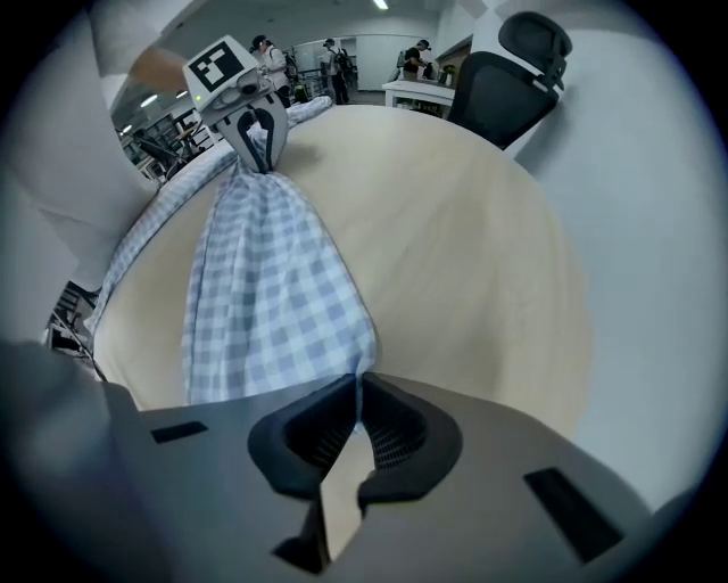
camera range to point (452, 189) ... 18.8cm.
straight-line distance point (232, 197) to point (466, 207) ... 31.1cm.
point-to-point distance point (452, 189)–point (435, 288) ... 14.9cm.
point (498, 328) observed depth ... 11.6cm.
